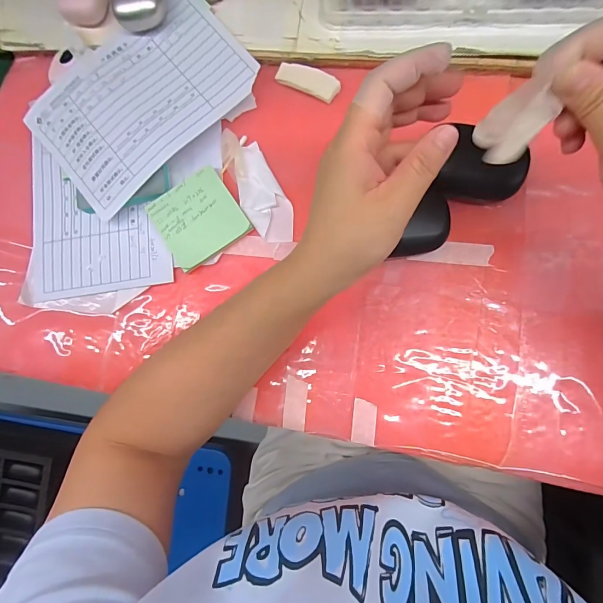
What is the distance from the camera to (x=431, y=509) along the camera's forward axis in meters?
0.245

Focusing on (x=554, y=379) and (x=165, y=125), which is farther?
(x=165, y=125)

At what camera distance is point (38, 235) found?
1.223ft

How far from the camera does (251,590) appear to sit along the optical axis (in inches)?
7.44

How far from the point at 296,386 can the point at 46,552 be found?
19.3cm

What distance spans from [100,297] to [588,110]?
0.395 metres

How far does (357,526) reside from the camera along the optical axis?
0.730 feet

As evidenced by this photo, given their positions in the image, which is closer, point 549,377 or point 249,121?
point 549,377

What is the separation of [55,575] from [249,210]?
0.287 metres

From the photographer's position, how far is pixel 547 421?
11.62 inches

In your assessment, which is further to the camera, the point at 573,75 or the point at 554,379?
the point at 554,379

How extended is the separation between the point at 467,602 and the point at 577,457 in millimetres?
161

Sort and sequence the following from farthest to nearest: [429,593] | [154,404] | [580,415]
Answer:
[580,415] → [154,404] → [429,593]

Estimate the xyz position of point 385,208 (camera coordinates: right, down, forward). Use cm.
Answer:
(4.7, -5.2, 20.3)

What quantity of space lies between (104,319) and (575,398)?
41.9 cm

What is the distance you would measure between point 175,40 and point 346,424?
1.306ft

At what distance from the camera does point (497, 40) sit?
0.310 meters

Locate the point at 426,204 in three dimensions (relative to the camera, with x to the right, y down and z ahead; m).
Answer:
(0.101, -0.078, 0.295)

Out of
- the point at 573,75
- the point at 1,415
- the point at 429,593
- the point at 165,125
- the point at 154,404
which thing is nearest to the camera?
the point at 573,75

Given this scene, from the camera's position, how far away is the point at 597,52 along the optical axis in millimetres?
176

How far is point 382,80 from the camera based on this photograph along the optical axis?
196mm

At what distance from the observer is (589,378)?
29.7 cm

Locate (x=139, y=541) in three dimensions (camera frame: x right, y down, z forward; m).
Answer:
(-0.101, 0.150, 0.227)
